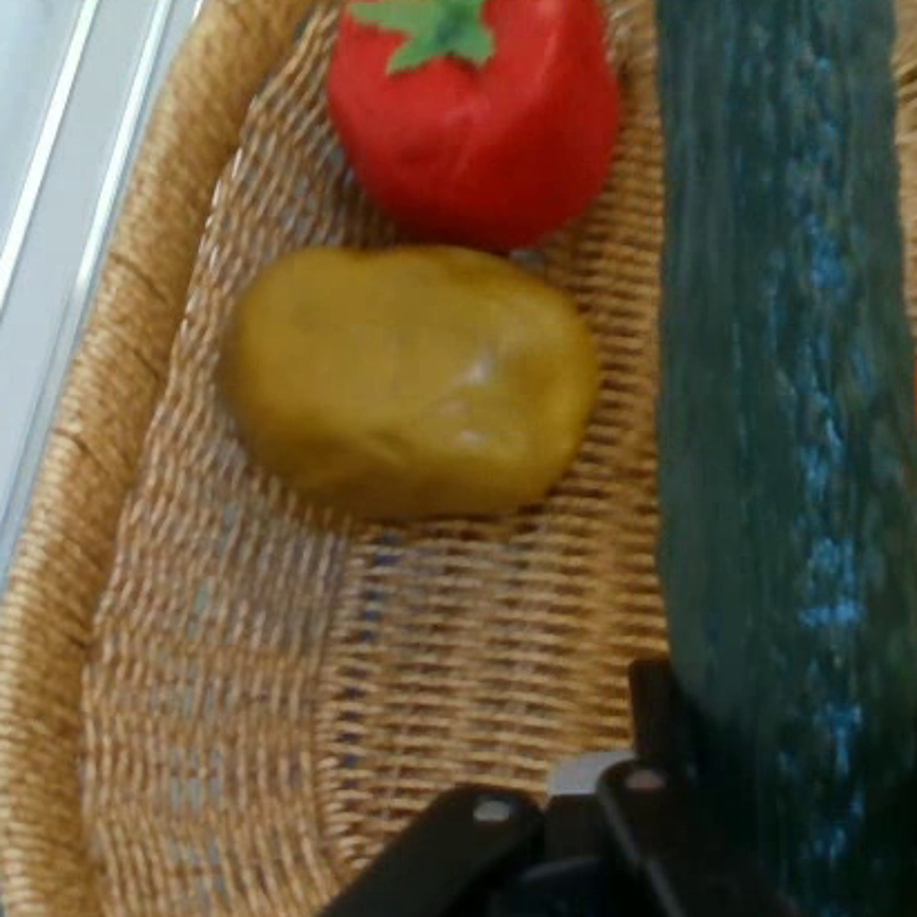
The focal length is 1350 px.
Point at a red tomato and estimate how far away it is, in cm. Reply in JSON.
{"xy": [471, 90], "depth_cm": 30.9}
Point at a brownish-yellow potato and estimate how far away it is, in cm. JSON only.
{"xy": [402, 380], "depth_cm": 29.8}
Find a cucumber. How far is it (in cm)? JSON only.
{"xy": [790, 436], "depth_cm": 15.2}
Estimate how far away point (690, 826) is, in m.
0.123
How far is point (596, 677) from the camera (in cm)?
32.0
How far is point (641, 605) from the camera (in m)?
0.323
